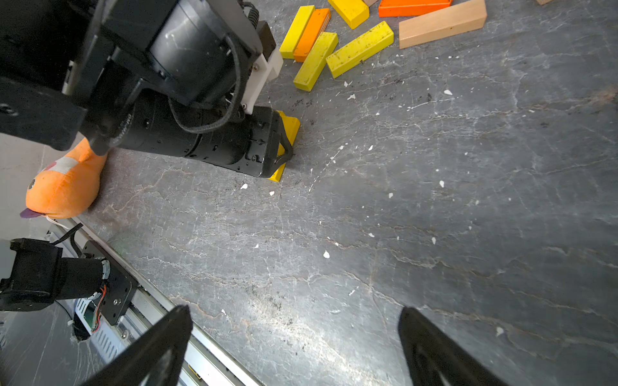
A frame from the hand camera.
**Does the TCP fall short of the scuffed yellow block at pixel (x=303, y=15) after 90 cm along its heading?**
No.

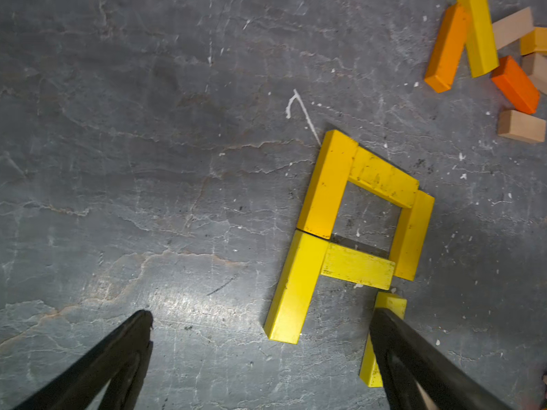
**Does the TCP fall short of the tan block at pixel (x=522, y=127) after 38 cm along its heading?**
No.

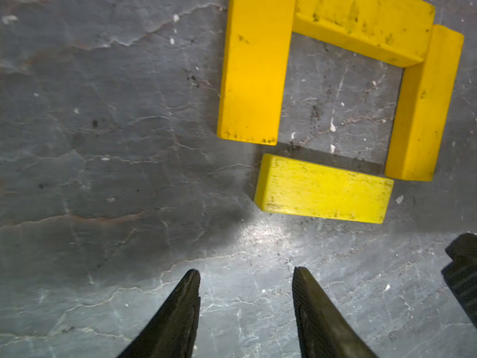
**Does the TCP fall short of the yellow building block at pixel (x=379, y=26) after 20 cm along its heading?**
No.

